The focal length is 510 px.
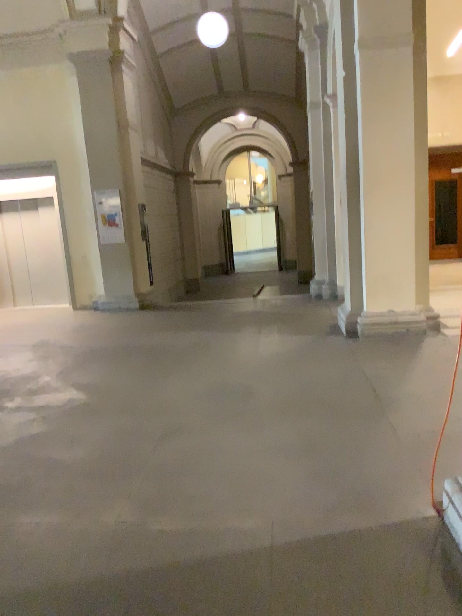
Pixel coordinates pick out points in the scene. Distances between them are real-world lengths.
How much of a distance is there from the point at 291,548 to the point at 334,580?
0.26m

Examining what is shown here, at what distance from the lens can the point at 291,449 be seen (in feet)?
10.5

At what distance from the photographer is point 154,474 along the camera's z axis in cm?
303

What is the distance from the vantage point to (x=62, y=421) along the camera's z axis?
3.96m

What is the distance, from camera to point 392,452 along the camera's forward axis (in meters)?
3.07

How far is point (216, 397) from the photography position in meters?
4.28

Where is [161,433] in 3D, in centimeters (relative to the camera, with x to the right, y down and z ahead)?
(-49, 93, 362)

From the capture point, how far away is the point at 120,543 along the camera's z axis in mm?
2398

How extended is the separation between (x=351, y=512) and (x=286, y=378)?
215cm

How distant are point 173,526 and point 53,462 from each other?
3.82 feet

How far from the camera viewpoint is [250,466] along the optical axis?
119 inches

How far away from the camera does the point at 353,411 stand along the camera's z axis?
373cm

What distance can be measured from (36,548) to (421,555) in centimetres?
174

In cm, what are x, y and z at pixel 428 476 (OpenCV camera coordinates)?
(98, 86, 252)

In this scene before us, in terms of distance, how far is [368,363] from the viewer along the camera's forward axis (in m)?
4.82

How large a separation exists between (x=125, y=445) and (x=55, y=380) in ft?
5.98

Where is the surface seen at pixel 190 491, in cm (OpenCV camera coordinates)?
(-22, 104, 281)
